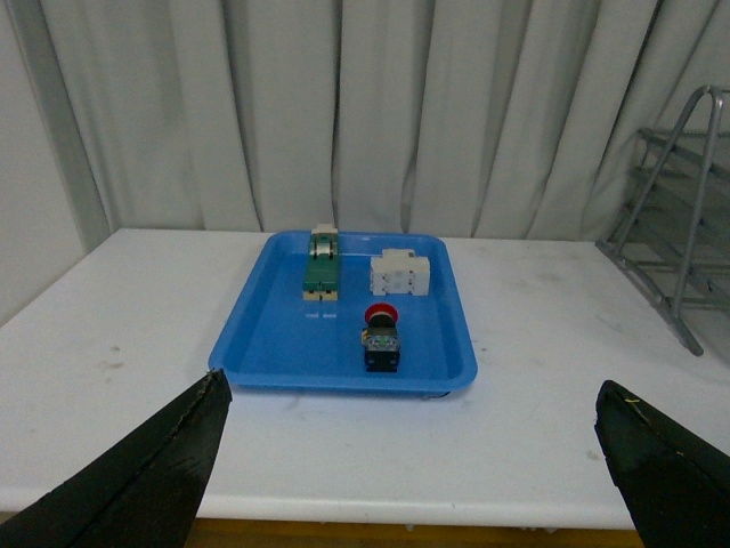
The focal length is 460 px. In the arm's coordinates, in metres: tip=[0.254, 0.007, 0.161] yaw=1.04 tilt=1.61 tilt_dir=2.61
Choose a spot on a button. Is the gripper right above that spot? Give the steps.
Button: pixel (381, 335)
Spot straight below the gripper: below the picture
Gap right in the picture ≈ 0.015 m
Gap up in the picture ≈ 0.317 m
Picture right, in the arm's axes = (cos(yaw), sin(yaw)) = (cos(1.04), sin(1.04)) = (0.506, 0.862)
Picture up, in the arm's axes = (-sin(yaw), cos(yaw)) = (-0.862, 0.506)
Move = gap right × picture right + gap up × picture up = 0.015 × (0.506, 0.862) + 0.317 × (-0.862, 0.506) = (-0.266, 0.173) m
Target = tip + move = (0.254, 0.007) + (-0.266, 0.173) = (-0.012, 0.180) m
Distance to move = √((-0.266)² + 0.173²) = 0.317 m
Lined up (within 0.02 m)? 0.317 ≥ 0.02, so no
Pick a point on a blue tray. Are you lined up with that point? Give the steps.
Blue tray: pixel (281, 348)
Spot straight below the gripper: below the picture
Gap right in the picture ≈ -0.095 m
Gap up in the picture ≈ 0.336 m
Picture right, in the arm's axes = (cos(yaw), sin(yaw)) = (cos(1.04), sin(1.04)) = (0.506, 0.862)
Picture up, in the arm's axes = (-sin(yaw), cos(yaw)) = (-0.862, 0.506)
Move = gap right × picture right + gap up × picture up = -0.095 × (0.506, 0.862) + 0.336 × (-0.862, 0.506) = (-0.338, 0.088) m
Target = tip + move = (0.254, 0.007) + (-0.338, 0.088) = (-0.084, 0.095) m
Distance to move = √((-0.338)² + 0.088²) = 0.349 m
Lined up (within 0.02 m)? 0.349 ≥ 0.02, so no
